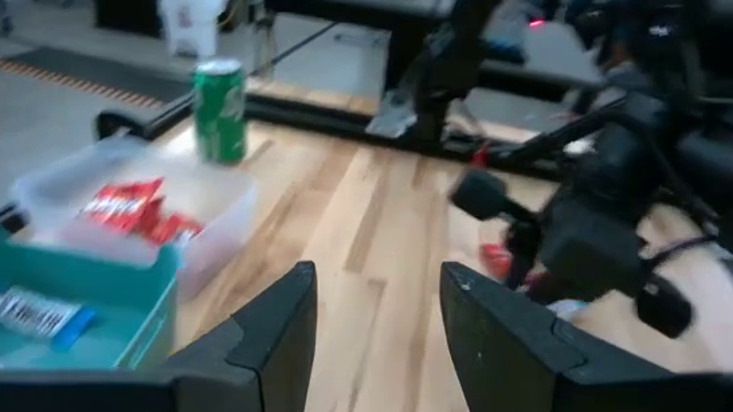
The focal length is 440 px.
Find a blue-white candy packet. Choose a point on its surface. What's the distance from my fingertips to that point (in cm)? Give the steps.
Where the fingertips would meet: pixel (381, 280), depth ≈ 11.0 cm
Blue-white candy packet: pixel (39, 316), depth ≈ 32.6 cm
Forward = object depth - fingertip depth = 32.6 - 11.0 = 21.6 cm
Right of the fingertips ≈ -23.8 cm
Down from the fingertips ≈ 6.6 cm
Total distance = √(forward² + right² + down²) = √(21.6² + (-23.8)² + 6.6²) = 32.8 cm
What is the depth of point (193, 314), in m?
0.361
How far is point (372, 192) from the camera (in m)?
0.546
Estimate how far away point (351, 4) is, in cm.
91.4
